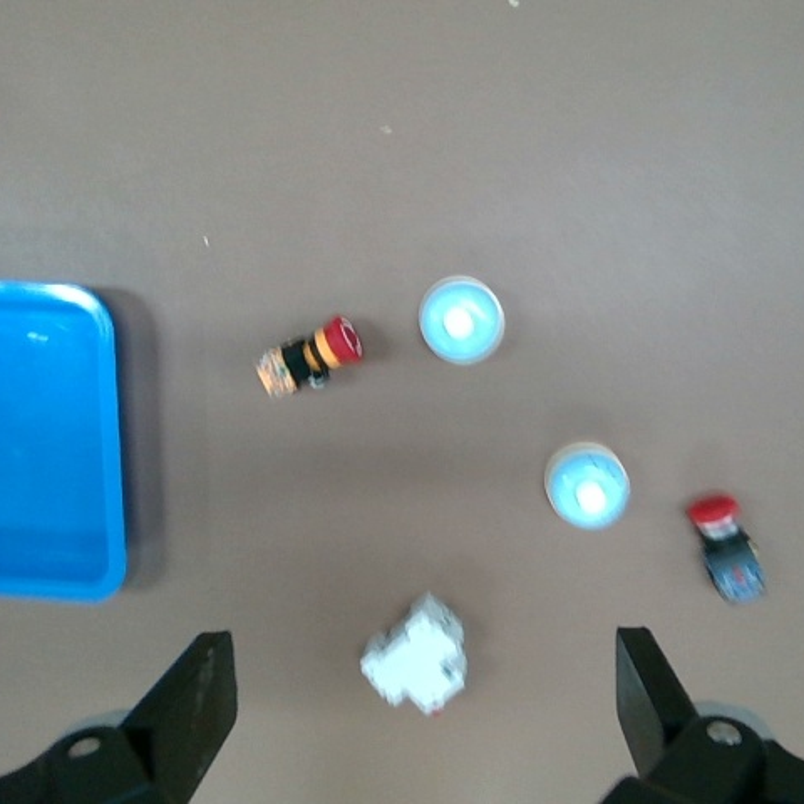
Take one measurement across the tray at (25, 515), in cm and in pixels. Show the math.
Physical size ~ 26.2 cm
Edge pixels: (26, 283), (26, 595)
Size in pixels = 595 - 283 = 312 px
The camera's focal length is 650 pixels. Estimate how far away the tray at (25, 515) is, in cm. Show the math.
Depth = focal length * physical size / size in pixels = 650 * 26.2 / 312 = 54.6 cm
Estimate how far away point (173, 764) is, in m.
0.118
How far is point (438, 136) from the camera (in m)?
0.482
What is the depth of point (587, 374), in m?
0.505
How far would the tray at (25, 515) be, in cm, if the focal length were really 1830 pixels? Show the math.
Depth = focal length * physical size / size in pixels = 1830 * 26.2 / 312 = 153.7 cm
